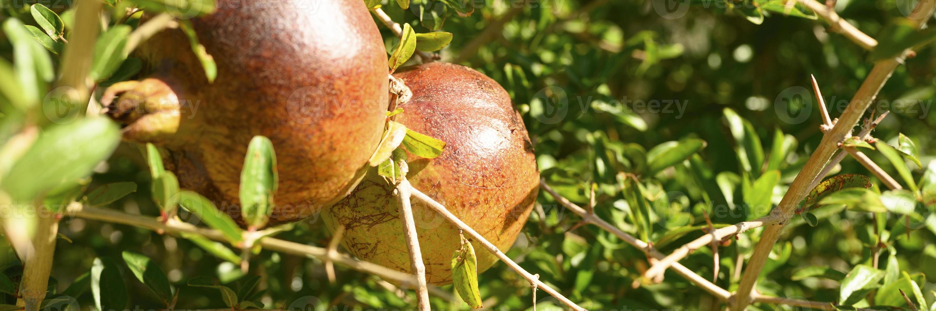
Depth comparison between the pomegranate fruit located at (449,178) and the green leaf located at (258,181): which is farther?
the pomegranate fruit
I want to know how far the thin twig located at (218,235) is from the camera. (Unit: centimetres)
23.4 cm
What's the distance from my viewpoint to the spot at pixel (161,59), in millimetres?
262 mm
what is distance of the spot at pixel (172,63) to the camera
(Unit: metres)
0.258 m
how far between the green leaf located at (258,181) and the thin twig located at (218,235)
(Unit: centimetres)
2.0 cm
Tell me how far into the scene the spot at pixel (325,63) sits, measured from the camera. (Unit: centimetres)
25.7 cm
